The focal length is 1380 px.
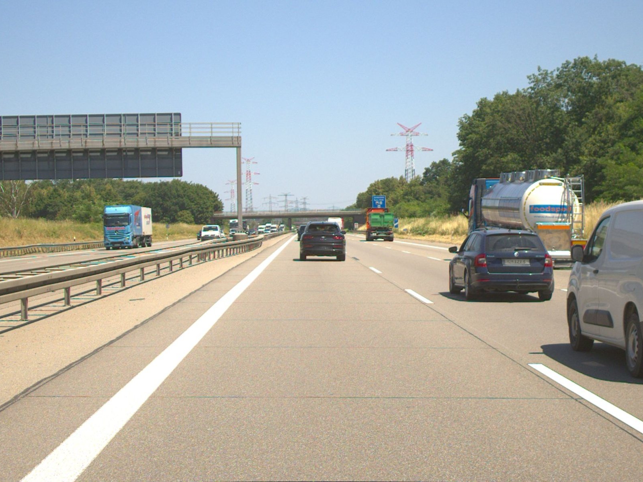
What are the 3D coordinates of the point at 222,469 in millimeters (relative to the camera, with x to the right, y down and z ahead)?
(-620, 1427, 8669)

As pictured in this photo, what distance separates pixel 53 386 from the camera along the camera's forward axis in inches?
510

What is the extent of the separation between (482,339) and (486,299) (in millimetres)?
8188

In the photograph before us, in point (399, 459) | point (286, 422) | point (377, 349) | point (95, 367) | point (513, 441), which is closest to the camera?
point (399, 459)

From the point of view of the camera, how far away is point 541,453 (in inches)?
367

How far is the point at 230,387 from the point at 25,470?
14.7 ft

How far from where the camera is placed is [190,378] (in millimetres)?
13664

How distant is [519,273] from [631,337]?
11732mm

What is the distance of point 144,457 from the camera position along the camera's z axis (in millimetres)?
9087

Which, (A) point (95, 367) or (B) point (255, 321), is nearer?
(A) point (95, 367)

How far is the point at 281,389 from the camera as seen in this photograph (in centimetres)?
1310

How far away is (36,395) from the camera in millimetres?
12396

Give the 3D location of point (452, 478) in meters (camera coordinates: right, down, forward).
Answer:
(0.80, 1.45, 8.43)

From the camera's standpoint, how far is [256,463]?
8907 mm

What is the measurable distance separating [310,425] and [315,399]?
63.5 inches

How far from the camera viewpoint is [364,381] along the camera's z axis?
1350 cm

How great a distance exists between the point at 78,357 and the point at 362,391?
14.1ft

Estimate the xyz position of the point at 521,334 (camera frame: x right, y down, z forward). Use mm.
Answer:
(2842, 1319, 19611)

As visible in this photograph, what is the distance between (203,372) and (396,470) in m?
5.84

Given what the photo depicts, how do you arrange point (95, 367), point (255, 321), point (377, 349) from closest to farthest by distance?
point (95, 367), point (377, 349), point (255, 321)

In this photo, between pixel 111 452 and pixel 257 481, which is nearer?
pixel 257 481

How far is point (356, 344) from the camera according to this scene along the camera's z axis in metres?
17.8

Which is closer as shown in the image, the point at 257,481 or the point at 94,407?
the point at 257,481
